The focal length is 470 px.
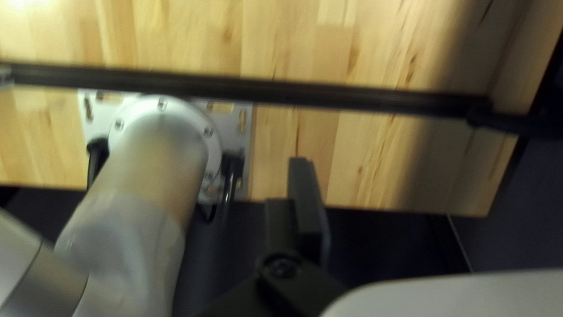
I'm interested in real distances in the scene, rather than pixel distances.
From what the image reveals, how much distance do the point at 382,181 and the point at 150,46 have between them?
294 mm

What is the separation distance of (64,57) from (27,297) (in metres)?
0.303

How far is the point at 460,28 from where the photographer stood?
0.460m

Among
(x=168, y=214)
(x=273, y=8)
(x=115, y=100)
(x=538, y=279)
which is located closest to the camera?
(x=538, y=279)

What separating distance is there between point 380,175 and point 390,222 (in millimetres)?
366

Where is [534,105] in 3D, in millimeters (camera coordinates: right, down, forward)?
(256, -53, 501)

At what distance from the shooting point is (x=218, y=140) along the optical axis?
518 mm

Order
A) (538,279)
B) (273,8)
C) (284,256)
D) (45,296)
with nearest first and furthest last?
1. (538,279)
2. (284,256)
3. (45,296)
4. (273,8)

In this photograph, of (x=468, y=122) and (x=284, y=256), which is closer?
(x=284, y=256)

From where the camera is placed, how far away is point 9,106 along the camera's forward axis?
50.7cm

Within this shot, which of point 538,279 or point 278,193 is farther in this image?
point 278,193

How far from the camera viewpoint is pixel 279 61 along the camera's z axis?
1.569ft

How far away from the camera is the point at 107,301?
0.905ft

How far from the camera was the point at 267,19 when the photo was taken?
45.7cm

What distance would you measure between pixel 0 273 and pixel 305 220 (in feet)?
0.688

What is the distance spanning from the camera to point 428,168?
540 mm

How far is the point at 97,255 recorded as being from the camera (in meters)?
0.307

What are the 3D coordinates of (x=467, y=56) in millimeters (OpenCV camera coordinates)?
(178, -98, 472)

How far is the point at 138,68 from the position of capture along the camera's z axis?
1.586ft

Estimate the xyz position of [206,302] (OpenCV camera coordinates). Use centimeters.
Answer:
(-11.5, 22.0, 71.1)

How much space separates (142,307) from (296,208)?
213mm

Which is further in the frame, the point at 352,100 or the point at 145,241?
the point at 352,100

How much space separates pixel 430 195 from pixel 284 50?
24.4cm
